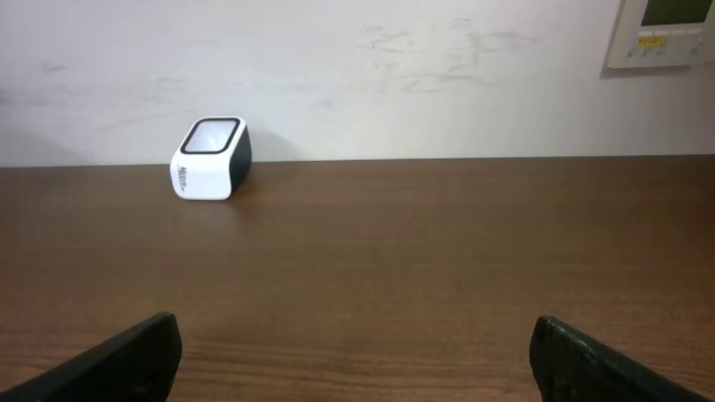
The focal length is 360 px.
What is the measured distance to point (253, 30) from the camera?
546mm

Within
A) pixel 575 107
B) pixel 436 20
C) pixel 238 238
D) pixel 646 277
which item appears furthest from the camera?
pixel 575 107

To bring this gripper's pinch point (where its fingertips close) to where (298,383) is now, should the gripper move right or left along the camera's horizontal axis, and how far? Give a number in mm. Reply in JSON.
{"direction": "left", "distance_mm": 42}

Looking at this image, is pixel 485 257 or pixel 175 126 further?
pixel 175 126

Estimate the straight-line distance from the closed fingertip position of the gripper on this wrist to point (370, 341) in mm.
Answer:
225

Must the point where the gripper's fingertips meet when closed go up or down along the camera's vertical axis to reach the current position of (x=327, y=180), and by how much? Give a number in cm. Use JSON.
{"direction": "up", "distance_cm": 6.5}

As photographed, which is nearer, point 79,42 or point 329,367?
point 329,367

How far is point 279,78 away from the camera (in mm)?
580

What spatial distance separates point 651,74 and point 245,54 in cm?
61.7

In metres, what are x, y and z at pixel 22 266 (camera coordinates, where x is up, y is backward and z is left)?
(-0.077, -0.413, 0.381)

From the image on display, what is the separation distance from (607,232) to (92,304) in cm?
56.2

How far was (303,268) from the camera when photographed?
1.272 ft

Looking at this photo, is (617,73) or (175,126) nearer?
(617,73)

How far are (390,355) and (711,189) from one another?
0.53 metres

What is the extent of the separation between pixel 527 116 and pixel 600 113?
112mm

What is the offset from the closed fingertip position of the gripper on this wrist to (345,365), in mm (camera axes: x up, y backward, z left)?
(-96, -189, 6)

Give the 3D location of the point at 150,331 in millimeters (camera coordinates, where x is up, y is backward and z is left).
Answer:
(-30, -82, 47)

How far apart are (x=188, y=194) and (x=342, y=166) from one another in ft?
0.80

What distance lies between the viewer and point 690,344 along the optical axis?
0.29 m

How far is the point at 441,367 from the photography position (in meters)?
0.28

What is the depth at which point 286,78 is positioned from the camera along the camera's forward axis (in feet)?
1.90

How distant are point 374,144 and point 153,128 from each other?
393 millimetres

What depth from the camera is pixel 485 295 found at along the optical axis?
342 millimetres

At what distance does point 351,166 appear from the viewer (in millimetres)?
612

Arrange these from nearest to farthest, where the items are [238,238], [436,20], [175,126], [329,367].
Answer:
[329,367], [238,238], [436,20], [175,126]

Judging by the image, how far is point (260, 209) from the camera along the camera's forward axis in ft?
1.65

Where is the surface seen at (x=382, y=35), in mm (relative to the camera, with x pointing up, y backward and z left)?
(244, -536, -42)
